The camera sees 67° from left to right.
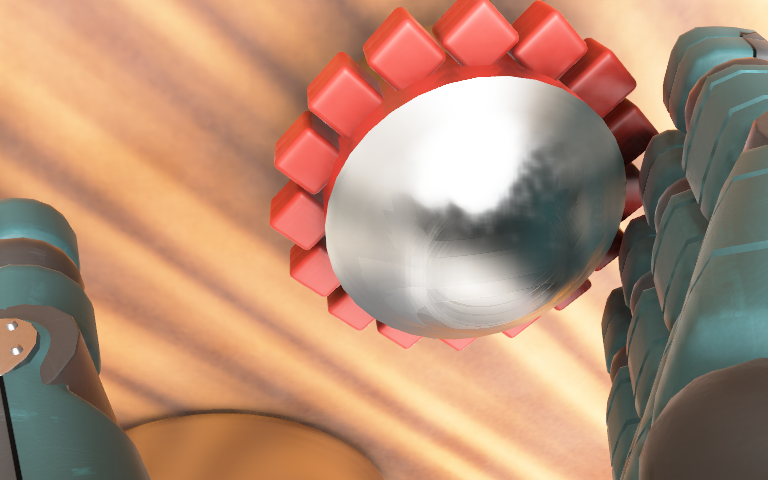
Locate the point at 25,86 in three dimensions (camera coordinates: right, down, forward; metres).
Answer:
(-0.117, -0.050, 0.191)

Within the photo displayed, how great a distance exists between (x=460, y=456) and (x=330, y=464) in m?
0.082

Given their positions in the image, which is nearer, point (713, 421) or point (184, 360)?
point (713, 421)

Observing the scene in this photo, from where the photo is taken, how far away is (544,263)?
0.157 metres

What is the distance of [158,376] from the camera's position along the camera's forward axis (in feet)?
0.877

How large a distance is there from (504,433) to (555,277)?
0.184m

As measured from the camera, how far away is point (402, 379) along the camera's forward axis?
28.5 cm

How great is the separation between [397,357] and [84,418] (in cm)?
18.9

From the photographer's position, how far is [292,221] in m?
0.175

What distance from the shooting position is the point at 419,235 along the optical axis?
0.493 ft

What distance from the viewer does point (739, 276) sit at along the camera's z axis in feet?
0.198

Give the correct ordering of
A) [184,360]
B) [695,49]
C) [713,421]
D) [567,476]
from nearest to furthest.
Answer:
[713,421] < [695,49] < [184,360] < [567,476]

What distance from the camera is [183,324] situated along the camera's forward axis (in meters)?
0.252

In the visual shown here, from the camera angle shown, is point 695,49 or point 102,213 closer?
point 695,49

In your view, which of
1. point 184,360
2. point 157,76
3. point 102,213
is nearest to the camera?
point 157,76

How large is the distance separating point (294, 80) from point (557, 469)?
27.1 cm

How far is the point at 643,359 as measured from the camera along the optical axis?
141mm

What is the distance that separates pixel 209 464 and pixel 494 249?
0.574 feet

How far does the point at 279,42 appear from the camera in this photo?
191mm

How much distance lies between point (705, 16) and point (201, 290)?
0.216 m

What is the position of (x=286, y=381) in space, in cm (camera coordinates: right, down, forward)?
(-4.6, 6.7, 27.8)

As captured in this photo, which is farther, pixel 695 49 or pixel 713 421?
pixel 695 49

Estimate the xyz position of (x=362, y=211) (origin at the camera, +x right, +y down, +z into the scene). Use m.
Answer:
(-0.006, -0.008, 0.157)
